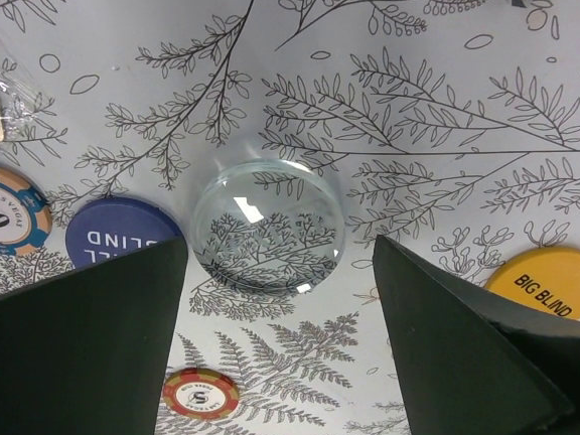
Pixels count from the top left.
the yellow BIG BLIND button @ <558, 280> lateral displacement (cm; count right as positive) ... 11.4
